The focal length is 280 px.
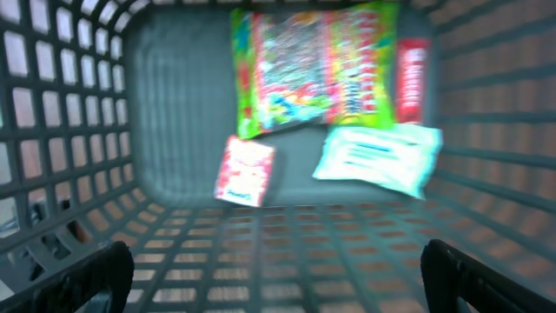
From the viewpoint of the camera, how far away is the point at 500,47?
24.2 cm

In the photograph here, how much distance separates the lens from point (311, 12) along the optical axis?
0.976ft

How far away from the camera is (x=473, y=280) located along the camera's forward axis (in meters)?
0.069

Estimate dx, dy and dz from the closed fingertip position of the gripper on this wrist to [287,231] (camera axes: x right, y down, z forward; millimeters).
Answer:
(10, 40, 183)

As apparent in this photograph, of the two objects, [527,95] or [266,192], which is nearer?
[527,95]

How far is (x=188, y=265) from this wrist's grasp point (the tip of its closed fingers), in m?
0.158

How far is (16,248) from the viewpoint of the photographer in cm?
18.3

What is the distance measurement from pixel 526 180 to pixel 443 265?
218mm

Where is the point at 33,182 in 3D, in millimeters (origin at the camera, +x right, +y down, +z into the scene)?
(-175, 18, 199)

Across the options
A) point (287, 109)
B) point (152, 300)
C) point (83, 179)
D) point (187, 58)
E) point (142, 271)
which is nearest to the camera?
point (152, 300)

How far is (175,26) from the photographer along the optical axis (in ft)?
1.042

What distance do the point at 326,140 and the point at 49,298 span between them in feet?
0.984

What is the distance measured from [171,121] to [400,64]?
272mm

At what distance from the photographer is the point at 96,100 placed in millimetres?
266

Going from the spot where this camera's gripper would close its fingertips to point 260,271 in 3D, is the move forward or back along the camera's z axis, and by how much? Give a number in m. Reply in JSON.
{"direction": "forward", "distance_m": 0.125}

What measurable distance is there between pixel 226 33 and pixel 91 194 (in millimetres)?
217

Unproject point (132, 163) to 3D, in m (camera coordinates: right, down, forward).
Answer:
(-0.168, 0.007, 0.321)

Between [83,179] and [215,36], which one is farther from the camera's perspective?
[215,36]

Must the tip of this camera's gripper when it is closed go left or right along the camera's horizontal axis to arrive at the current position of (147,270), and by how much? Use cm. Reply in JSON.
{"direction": "left", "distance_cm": 10.2}

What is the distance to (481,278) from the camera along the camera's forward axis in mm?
68

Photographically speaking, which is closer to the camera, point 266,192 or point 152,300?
point 152,300

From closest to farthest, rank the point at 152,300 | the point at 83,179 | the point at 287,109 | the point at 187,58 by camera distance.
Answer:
1. the point at 152,300
2. the point at 83,179
3. the point at 287,109
4. the point at 187,58

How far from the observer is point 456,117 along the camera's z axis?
0.992 feet

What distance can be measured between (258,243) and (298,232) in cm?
4.2

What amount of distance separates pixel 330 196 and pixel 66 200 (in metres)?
0.263

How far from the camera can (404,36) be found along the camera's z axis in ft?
1.041

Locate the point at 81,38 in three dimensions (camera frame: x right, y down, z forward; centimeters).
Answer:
(-17.6, -10.5, 24.8)
